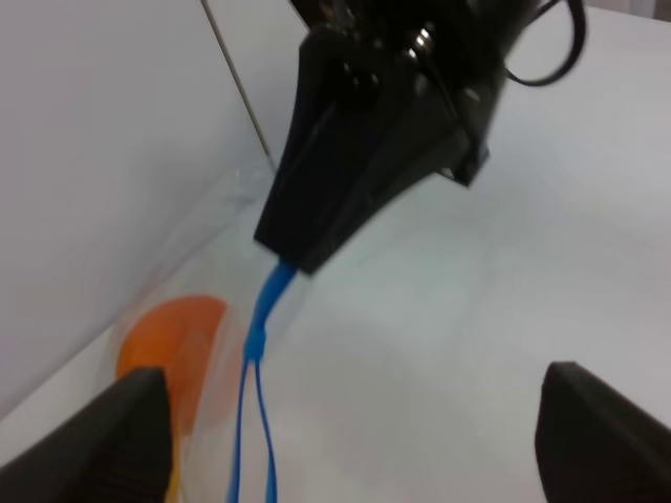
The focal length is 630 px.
The additional distance from the camera to the point at (72,123), beyond the point at (143,375), is 31.1 cm.
The additional distance from the camera to the point at (31,332), beyond the point at (574,323), is 6.5 cm.
As the crow flies, the point at (72,123) to the point at (552,261) is 33.4 cm.
The point at (341,355) has a depth from the camera of 43.3 cm.
Relative to the camera, the point at (646,284) sits at a depth of 40.6 cm.
Seen from the camera, the point at (552,261) lies at a depth of 43.7 cm.
Going straight from the point at (143,375) to the point at (574,323) covers 34.1 cm.
